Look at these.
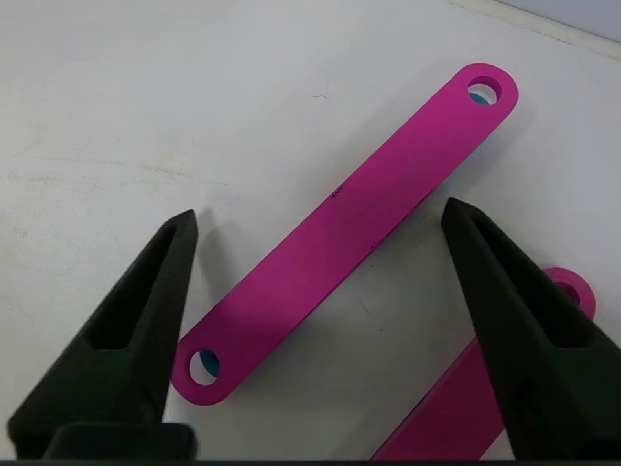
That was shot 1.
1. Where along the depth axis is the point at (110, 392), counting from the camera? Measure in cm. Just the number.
6.7
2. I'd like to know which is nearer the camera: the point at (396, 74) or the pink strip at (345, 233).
pink strip at (345, 233)
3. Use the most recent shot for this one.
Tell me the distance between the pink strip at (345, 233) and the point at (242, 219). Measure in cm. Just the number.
3.4
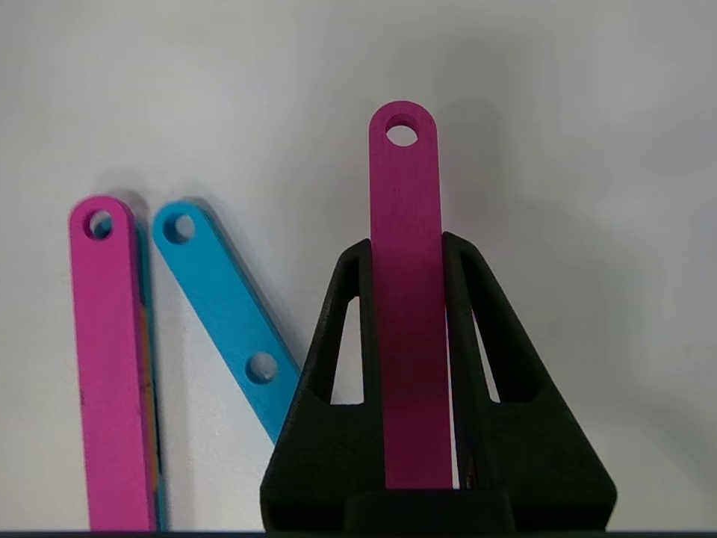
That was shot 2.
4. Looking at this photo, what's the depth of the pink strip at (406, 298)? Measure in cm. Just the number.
12.2
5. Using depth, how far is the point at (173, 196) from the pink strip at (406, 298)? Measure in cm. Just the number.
8.7
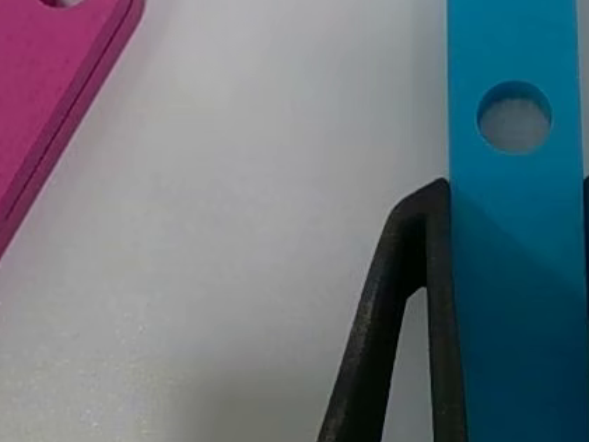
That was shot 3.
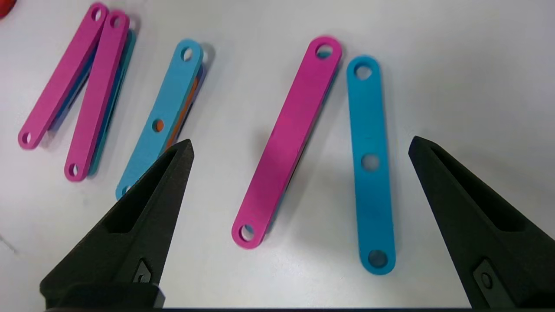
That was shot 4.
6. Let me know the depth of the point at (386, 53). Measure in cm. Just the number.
15.8
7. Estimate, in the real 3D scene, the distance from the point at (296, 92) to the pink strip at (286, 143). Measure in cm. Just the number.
3.0
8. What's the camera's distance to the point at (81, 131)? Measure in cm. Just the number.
20.5
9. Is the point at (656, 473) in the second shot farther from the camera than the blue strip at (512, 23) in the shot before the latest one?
yes
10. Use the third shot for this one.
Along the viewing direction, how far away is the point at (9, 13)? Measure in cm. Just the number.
13.3
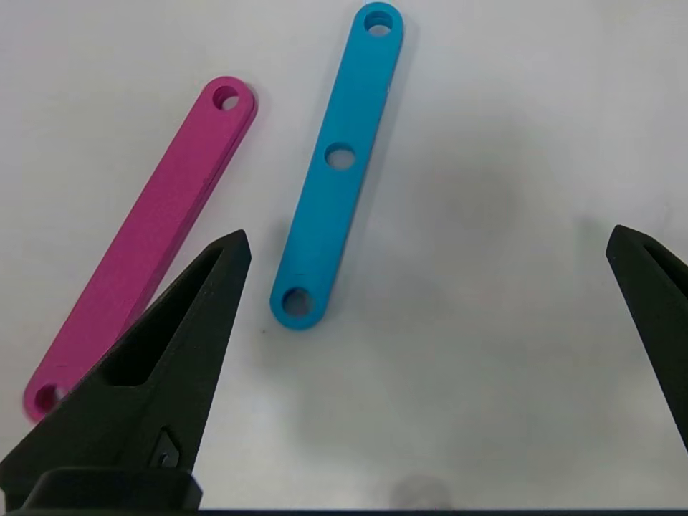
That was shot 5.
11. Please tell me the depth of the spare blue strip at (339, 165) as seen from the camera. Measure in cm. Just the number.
16.3
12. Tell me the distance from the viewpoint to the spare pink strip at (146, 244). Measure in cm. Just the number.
16.0
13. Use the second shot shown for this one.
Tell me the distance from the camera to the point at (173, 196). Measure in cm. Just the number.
16.0
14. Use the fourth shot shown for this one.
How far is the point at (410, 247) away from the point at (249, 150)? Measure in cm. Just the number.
10.6
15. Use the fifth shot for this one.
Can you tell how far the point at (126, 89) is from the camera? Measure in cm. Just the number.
18.0
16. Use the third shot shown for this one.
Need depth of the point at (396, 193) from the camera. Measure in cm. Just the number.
12.2
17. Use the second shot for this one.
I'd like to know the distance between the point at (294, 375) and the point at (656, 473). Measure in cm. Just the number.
11.6
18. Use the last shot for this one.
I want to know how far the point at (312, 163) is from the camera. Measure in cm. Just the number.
15.9
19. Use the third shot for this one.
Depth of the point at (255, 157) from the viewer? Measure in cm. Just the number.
12.6
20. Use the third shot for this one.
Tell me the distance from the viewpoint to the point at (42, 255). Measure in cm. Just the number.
12.8
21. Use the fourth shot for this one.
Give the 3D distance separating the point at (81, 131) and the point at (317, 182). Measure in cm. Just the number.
17.5
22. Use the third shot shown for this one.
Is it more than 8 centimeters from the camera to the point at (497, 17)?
yes
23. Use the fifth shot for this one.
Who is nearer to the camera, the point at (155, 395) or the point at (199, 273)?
point at (155, 395)
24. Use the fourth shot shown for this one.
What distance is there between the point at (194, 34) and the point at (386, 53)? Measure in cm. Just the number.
12.8
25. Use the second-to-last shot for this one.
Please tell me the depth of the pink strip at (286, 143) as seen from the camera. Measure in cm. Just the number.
15.9
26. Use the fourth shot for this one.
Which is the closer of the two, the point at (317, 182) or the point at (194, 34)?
point at (317, 182)
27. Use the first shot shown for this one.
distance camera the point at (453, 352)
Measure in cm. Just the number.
11.8
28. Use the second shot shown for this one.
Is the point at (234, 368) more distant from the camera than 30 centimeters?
no
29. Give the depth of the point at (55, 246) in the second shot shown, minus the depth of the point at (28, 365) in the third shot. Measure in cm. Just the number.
3.7
